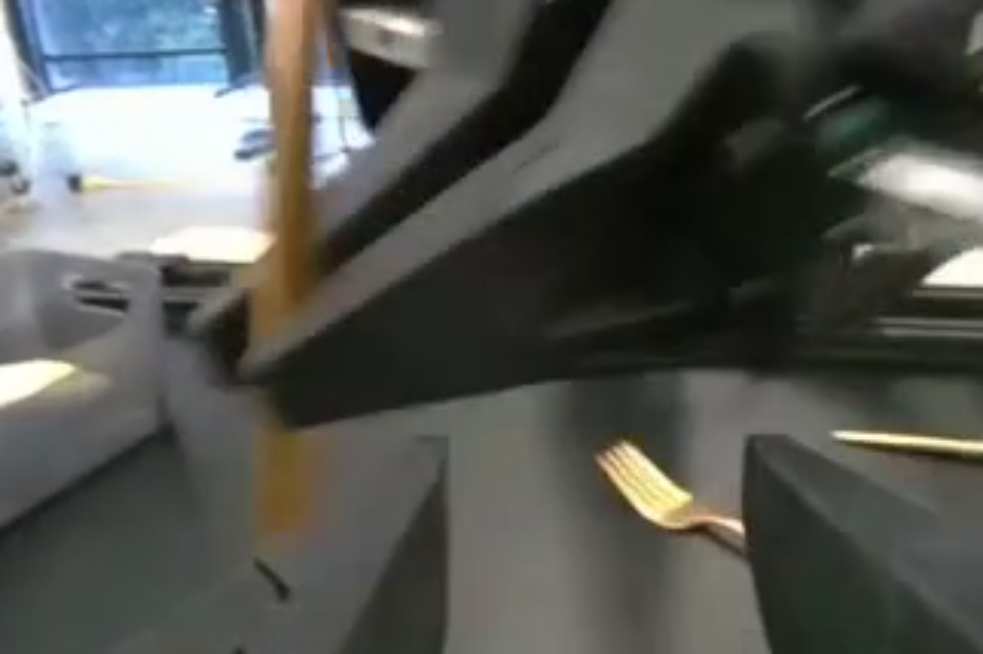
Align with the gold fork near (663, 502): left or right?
Pretty sure it's right.
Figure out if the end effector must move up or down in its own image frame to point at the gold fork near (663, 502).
Down.
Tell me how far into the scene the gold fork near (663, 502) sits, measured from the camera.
Roughly 424 mm from the viewpoint.
